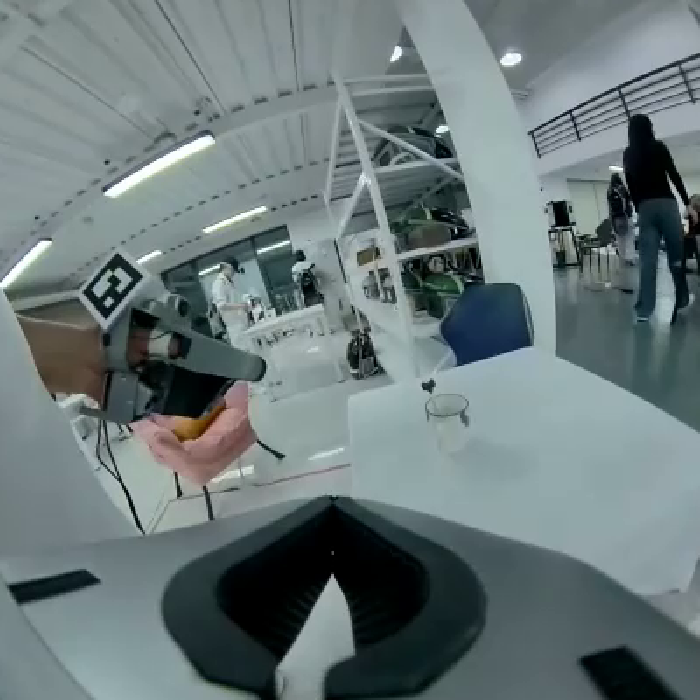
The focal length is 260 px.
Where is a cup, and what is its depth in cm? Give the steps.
Location: (445, 410)
Opposite edges: (447, 394), (447, 454)
Apparent size = 454 - 394 = 60 px
Actual size ~ 11.1 cm
Distance = focal length * actual size / apparent size = 260 * 11.1 / 60 = 48.1 cm
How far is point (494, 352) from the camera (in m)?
1.038
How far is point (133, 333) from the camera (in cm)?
20.6
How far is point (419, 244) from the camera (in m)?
1.264
